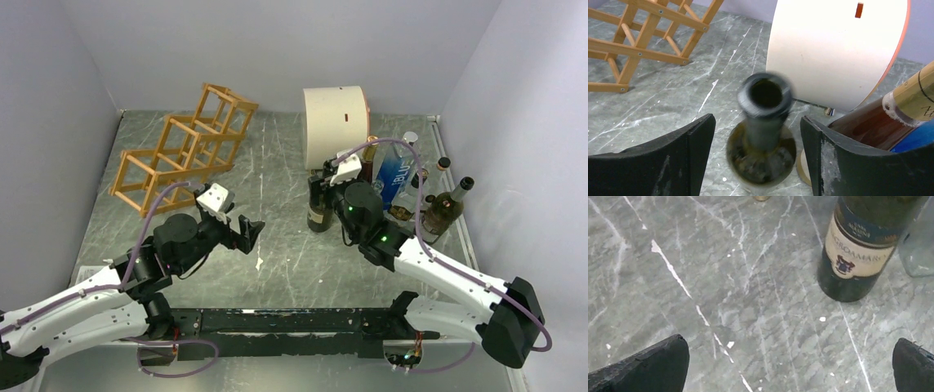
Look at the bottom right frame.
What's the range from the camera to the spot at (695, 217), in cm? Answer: I'd estimate 49.0 centimetres.
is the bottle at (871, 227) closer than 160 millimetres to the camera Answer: no
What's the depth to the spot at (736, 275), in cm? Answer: It's about 44.5 centimetres away.
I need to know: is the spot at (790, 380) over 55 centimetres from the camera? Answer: no
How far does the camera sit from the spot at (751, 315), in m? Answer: I'd say 0.418 metres.
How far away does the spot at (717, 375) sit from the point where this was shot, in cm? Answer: Somewhere near 38.1 centimetres.
